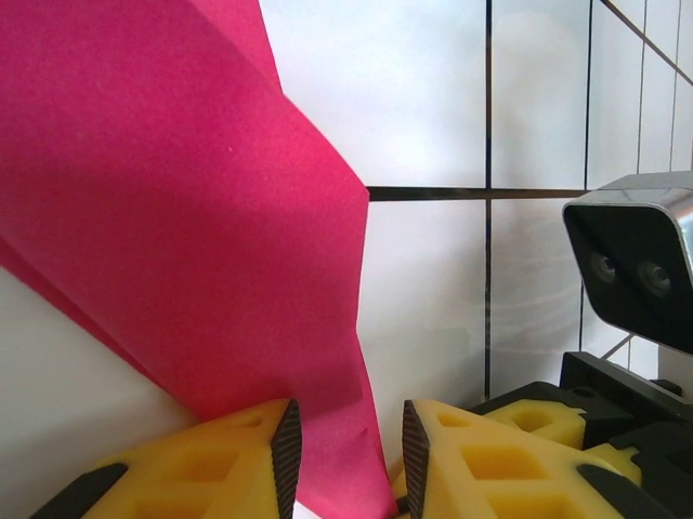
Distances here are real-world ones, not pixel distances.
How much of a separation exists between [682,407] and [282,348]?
0.384ft

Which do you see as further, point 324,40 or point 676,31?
point 676,31

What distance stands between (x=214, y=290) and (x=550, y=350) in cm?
17.7

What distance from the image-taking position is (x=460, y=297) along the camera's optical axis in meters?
0.146

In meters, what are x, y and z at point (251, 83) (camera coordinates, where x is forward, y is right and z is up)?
(0.083, -0.018, 0.035)

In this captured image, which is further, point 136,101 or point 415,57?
point 415,57

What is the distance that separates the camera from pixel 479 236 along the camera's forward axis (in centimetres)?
15.2

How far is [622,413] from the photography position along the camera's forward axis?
0.125 metres

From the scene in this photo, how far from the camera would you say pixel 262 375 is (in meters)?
0.090

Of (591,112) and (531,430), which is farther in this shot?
(591,112)

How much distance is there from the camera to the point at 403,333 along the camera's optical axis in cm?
12.6

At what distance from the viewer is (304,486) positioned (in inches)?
3.94

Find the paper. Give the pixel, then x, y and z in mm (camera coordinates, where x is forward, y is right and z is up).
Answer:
(184,216), at (77, -29, 8)

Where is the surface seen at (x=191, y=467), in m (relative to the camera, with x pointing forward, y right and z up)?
(0.070, -0.025, -0.034)

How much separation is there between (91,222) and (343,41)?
2.80 inches

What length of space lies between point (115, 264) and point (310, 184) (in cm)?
4.2

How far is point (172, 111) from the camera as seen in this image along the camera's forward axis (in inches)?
2.90

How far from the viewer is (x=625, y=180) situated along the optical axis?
0.413 ft
